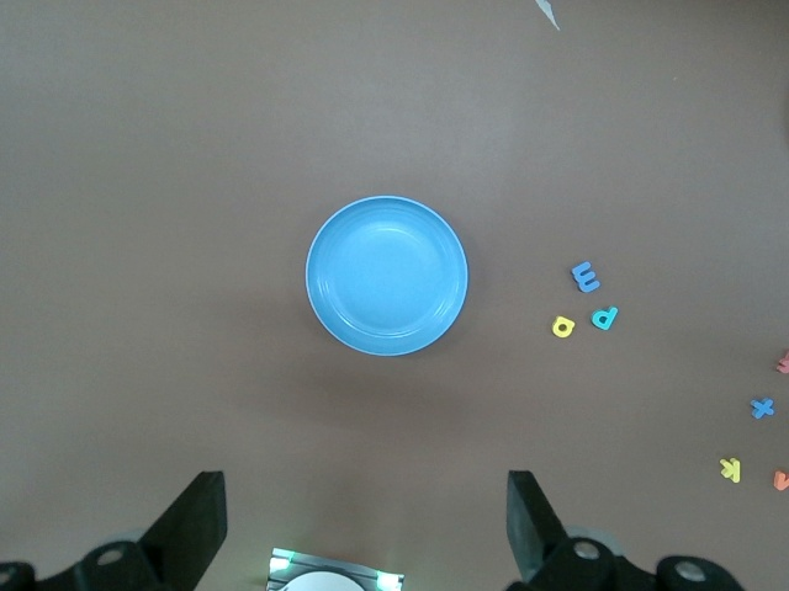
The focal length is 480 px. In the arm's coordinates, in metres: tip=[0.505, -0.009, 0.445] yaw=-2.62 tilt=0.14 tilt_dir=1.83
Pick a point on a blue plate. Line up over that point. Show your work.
Blue plate: at (387, 270)
Going straight down, the gripper lands at: (402, 270)
Error right in the picture: about -0.019 m
Error up in the picture: about 0.001 m
Picture right, in the arm's axes = (cos(yaw), sin(yaw)) = (cos(-2.62), sin(-2.62)) = (-0.867, -0.498)
Picture up, in the arm's axes = (-sin(yaw), cos(yaw)) = (0.498, -0.867)
Move = error right * picture right + error up * picture up = -0.019 * (-0.867, -0.498) + 0.001 * (0.498, -0.867) = (0.017, 0.009) m
Goal = tip + move = (0.505, -0.009) + (0.017, 0.009) = (0.522, 0.000) m
Length of the move = sqrt(0.017^2 + 0.009^2) = 0.019 m
Lined up to begin with (within 0.02 m)? 0.019 < 0.02, so yes
